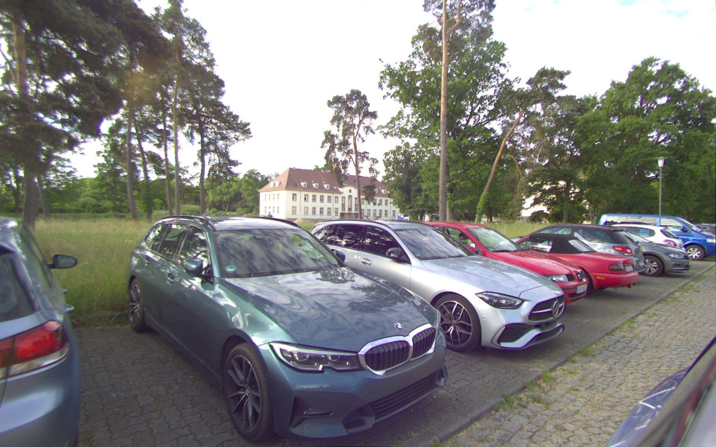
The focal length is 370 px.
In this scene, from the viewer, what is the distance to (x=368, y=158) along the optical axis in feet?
195

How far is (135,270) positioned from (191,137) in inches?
1579

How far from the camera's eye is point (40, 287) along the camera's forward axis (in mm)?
4479

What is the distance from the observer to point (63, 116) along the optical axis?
21.0ft

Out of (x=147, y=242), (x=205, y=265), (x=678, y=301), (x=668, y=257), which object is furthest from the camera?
(x=668, y=257)

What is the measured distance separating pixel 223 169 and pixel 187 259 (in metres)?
49.0

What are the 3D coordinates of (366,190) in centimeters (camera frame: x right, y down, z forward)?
(204, -440, 5955)

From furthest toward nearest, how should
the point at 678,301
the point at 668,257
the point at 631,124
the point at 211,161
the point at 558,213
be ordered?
the point at 558,213 → the point at 631,124 → the point at 211,161 → the point at 668,257 → the point at 678,301

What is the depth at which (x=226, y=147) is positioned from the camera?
4766 centimetres

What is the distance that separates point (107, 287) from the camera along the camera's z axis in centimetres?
528

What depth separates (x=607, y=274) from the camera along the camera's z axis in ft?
24.1

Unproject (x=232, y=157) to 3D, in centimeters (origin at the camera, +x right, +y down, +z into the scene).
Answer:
(-1542, -758, 4715)

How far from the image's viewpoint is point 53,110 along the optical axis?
20.5 feet

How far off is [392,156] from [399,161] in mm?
4804

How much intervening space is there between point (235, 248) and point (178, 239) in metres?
1.32

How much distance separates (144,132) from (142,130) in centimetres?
524

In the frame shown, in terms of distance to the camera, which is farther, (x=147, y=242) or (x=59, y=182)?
(x=59, y=182)

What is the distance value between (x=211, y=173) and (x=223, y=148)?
393 cm

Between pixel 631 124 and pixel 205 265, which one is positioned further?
pixel 631 124

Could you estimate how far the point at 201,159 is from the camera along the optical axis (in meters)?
44.8

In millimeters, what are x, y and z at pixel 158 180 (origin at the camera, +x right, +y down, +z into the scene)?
(-26241, -5096, 49800)

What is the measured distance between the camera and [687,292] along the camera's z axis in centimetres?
854

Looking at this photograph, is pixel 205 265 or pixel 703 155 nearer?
pixel 205 265
